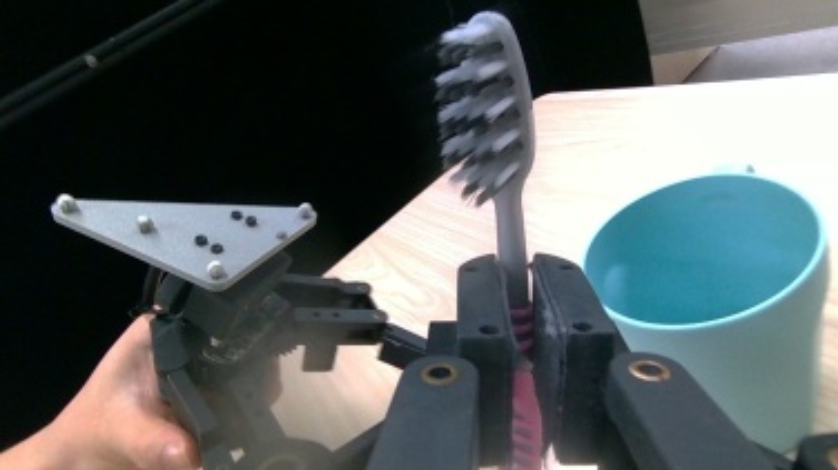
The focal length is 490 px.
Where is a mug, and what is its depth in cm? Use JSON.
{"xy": [712, 301], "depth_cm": 24.0}
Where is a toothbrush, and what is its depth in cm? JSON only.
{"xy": [491, 123], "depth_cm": 8.6}
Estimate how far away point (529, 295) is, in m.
0.102
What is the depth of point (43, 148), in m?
0.953
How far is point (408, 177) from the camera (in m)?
1.297
